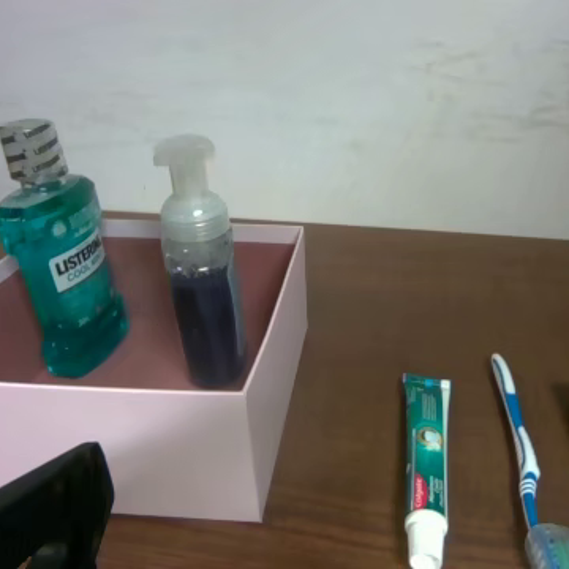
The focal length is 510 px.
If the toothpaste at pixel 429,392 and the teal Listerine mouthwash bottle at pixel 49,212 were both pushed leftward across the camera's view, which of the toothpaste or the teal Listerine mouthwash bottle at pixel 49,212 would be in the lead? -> the teal Listerine mouthwash bottle
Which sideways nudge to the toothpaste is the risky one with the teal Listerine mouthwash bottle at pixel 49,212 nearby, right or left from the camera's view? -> left
